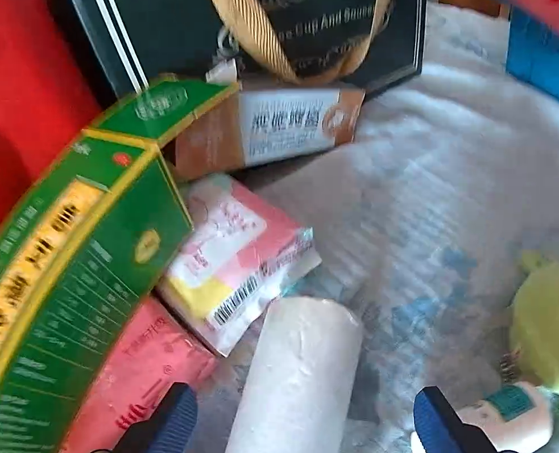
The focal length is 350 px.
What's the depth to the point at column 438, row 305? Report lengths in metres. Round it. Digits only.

0.18

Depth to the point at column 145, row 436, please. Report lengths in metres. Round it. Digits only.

0.07

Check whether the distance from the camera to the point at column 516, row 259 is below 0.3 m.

Yes

